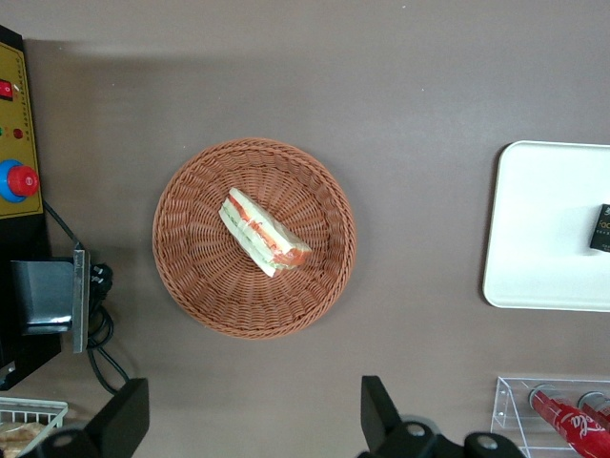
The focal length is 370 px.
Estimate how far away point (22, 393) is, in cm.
62.0
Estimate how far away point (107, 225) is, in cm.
57.9
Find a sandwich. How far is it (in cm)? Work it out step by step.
Pixel: (264, 232)
Edges: (246, 251), (274, 218)
Apparent size = √((274 − 246)² + (251 − 218)²) = 43 px
Real size ≈ 5.9 cm
Distance = focal length × real size ÷ apparent size = 370 × 5.9 ÷ 43 = 50.8 cm
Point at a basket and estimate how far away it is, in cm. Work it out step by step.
Pixel: (192, 277)
Edges: (152, 238), (355, 238)
Apparent size = 355 − 152 = 203 px
Real size ≈ 28.9 cm
Distance = focal length × real size ÷ apparent size = 370 × 28.9 ÷ 203 = 52.7 cm
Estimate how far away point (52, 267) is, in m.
0.530
